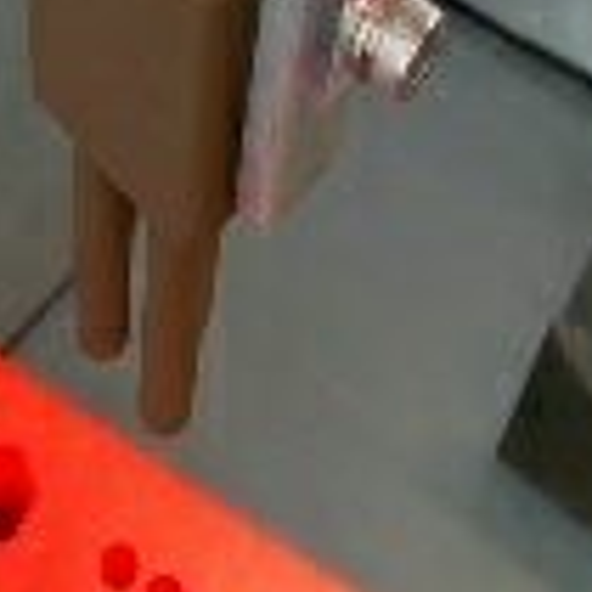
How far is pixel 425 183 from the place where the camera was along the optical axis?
0.54 m

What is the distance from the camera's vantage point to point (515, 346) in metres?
0.49

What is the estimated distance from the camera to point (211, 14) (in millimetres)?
112

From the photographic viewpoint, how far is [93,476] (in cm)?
35.7

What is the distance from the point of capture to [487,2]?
611 mm

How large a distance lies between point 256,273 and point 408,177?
11.0cm

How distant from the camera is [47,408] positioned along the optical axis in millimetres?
369

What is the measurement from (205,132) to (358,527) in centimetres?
31.7

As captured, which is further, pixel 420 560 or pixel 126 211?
pixel 420 560

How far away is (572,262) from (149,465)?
0.893ft

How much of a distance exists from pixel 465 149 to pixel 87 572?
321mm

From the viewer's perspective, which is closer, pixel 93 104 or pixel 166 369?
pixel 93 104

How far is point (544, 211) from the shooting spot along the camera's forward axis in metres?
0.54

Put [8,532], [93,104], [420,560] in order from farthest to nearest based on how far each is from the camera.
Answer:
[420,560], [8,532], [93,104]

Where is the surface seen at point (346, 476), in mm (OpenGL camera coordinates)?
(22, -64, -434)

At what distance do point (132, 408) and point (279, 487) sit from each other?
77mm

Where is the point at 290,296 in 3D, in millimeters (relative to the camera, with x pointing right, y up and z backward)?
(-4, 0, -484)

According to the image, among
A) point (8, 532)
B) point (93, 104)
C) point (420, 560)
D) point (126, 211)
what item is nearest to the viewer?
point (93, 104)

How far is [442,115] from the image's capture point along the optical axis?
571 millimetres

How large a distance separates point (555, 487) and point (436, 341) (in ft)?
0.26

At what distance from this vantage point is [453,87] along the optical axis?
1.923 feet

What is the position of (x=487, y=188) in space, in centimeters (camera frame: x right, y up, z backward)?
(10.9, 4.8, -54.4)
